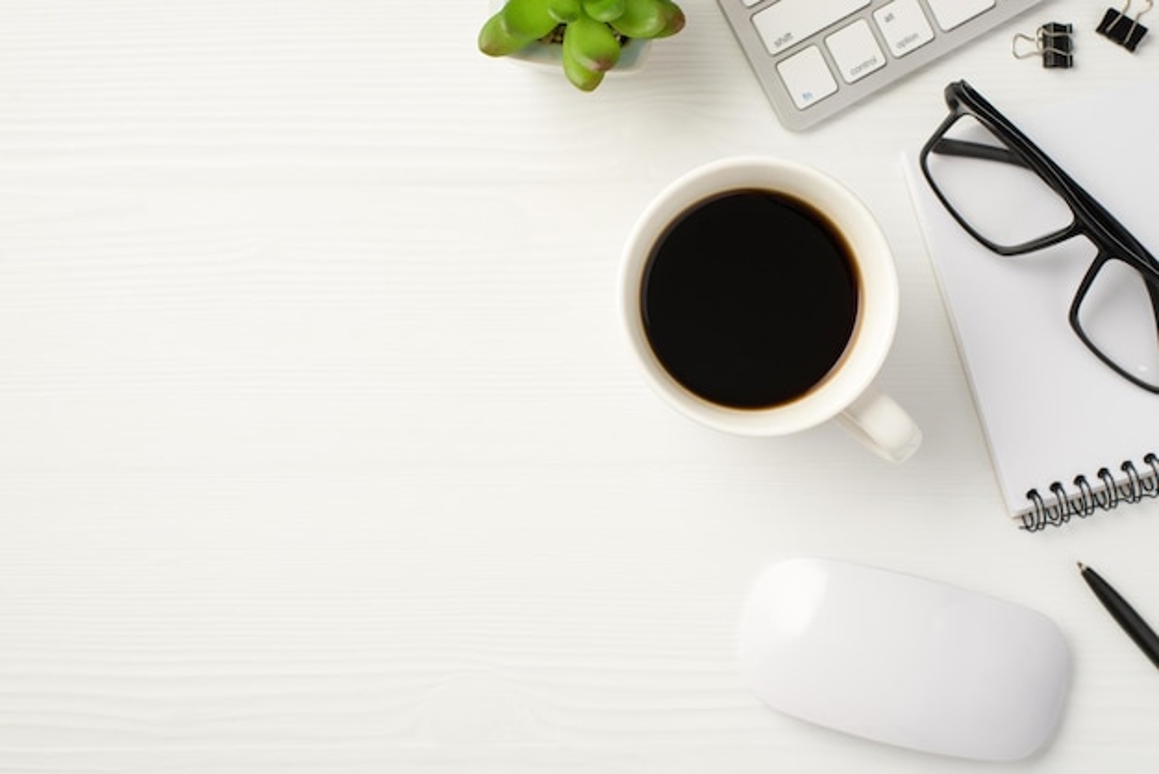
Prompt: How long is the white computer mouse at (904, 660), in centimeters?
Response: Roughly 11.3 centimeters.

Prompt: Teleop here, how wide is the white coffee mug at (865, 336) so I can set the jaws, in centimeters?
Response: Roughly 8.6 centimeters.

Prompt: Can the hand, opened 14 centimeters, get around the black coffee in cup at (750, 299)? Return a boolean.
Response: True

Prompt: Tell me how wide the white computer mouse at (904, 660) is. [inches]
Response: Roughly 2.2 inches.

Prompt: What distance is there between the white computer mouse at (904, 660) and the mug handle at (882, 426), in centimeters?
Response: Roughly 9.1 centimeters.

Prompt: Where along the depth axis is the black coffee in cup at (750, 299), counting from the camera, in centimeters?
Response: Roughly 52.9 centimeters.

